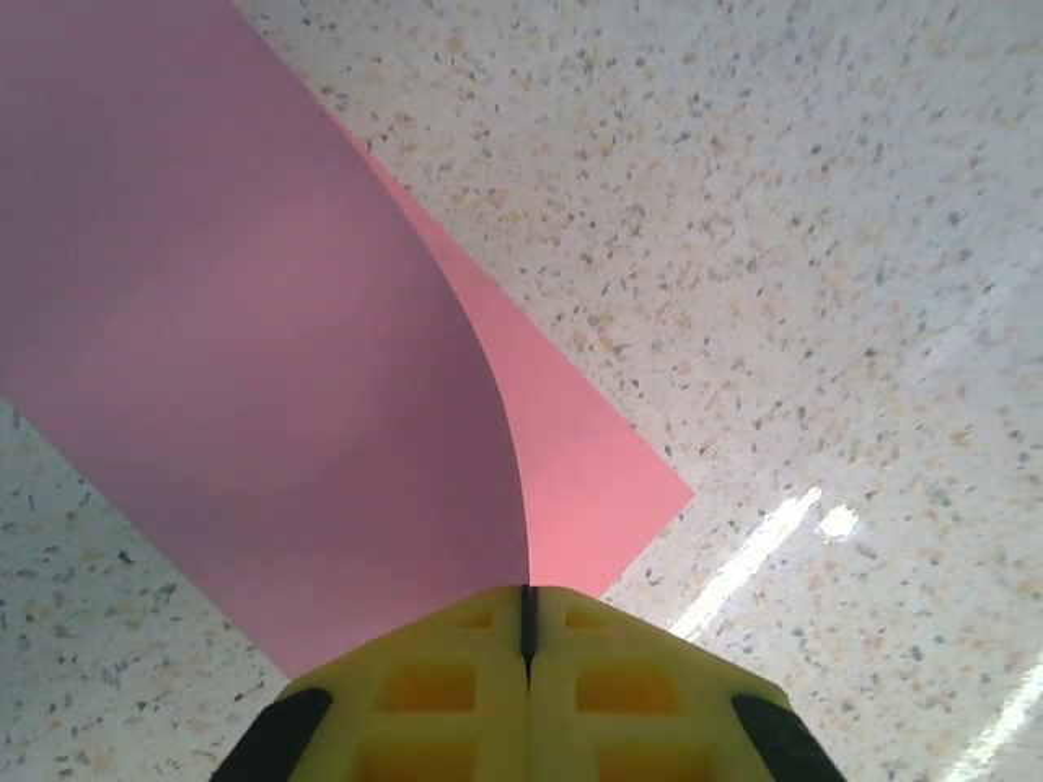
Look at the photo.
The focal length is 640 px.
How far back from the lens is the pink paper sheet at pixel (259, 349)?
Roughly 0.15 metres.
